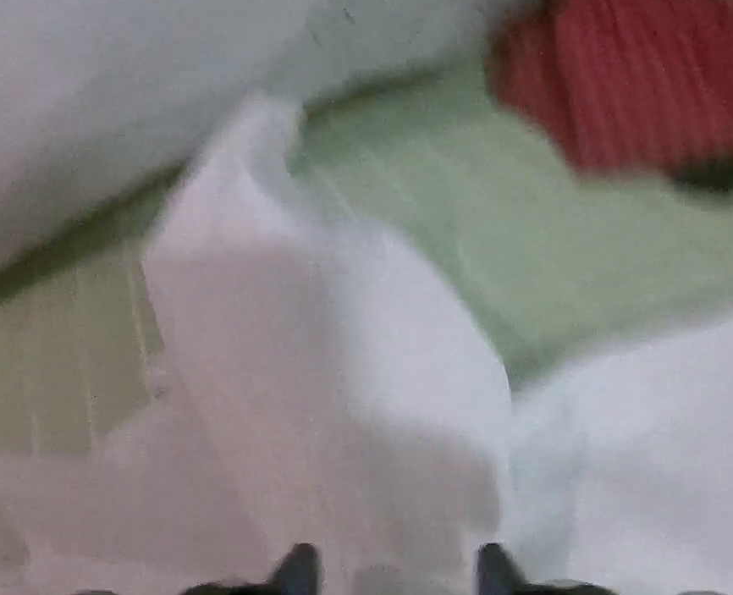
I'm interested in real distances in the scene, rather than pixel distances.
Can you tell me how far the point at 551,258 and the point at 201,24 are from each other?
0.995ft

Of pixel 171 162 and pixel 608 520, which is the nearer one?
pixel 608 520

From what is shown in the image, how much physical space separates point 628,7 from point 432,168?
0.211m

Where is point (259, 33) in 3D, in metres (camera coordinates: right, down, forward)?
(-0.083, -0.206, 0.451)

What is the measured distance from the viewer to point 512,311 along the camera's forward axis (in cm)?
33.0

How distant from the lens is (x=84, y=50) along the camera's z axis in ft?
1.329

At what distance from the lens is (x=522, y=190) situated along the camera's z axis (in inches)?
16.04

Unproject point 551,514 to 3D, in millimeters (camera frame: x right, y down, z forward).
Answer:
(72, 83, 226)

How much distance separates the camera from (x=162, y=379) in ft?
1.020

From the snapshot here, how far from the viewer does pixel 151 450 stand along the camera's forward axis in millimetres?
271

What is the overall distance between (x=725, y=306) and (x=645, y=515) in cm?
14.5

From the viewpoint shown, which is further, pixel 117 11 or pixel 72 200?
pixel 72 200

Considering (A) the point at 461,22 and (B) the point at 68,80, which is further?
(A) the point at 461,22

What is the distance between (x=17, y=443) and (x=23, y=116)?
10.16 inches

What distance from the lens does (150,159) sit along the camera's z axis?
0.485 metres

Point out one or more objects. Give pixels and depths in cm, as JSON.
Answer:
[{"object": "red folded cloth", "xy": [678, 76], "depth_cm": 40.2}]

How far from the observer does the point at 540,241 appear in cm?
36.8

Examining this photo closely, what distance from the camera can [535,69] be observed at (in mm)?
454
